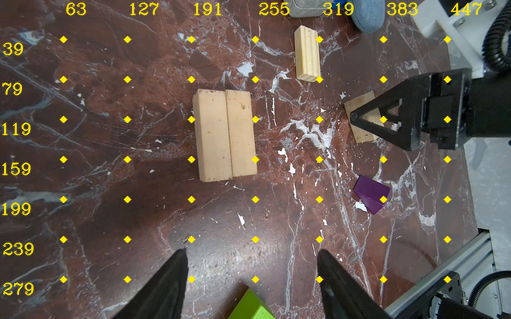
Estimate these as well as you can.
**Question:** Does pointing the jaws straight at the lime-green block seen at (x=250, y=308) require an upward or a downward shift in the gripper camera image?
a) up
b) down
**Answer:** b) down

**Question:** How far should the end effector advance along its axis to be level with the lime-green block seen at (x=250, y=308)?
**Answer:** 3.0 centimeters

